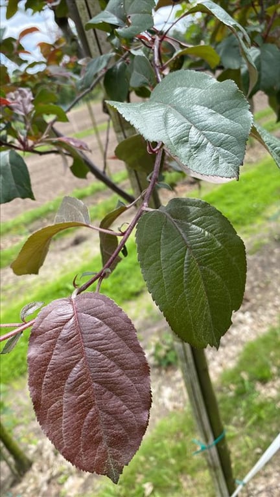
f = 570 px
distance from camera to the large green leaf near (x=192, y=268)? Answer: 32.2 cm
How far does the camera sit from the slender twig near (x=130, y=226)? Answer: 32.6 cm
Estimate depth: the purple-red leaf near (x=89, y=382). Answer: 28.6 cm
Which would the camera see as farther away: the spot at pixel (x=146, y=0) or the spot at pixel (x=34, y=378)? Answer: The spot at pixel (x=146, y=0)
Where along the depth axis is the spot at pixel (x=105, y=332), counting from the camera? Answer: 29.9 cm
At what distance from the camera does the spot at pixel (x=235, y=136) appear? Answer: 27.7 cm
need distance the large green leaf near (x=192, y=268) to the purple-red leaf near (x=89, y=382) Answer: 8.6 cm
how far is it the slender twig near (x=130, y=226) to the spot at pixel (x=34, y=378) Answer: 9.8 cm
